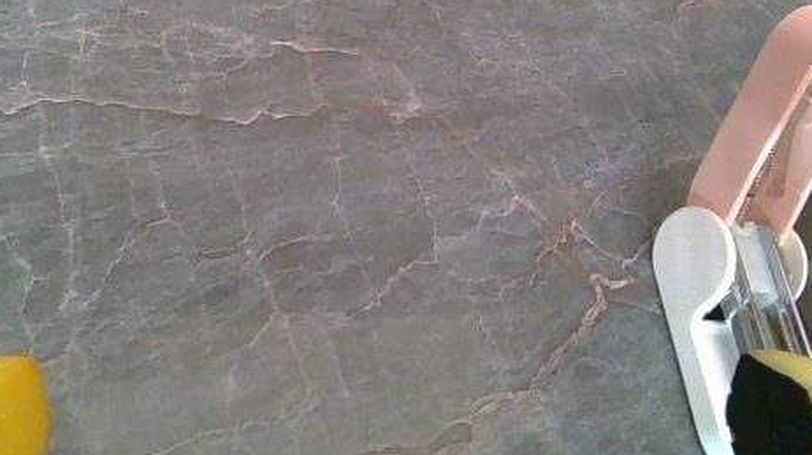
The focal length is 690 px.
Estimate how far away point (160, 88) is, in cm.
15.8
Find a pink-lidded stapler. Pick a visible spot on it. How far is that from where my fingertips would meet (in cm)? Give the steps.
Where the fingertips would meet: at (385, 390), depth ≈ 9.4 cm
Pink-lidded stapler: at (730, 266), depth ≈ 16.4 cm
Forward = object depth - fingertip depth = 16.4 - 9.4 = 7.0 cm
Right of the fingertips ≈ 8.3 cm
Down from the fingertips ≈ -0.3 cm
Distance = √(forward² + right² + down²) = √(7.0² + 8.3² + (-0.3)²) = 10.9 cm
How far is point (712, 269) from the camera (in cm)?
16.8
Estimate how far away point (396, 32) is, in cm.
19.5
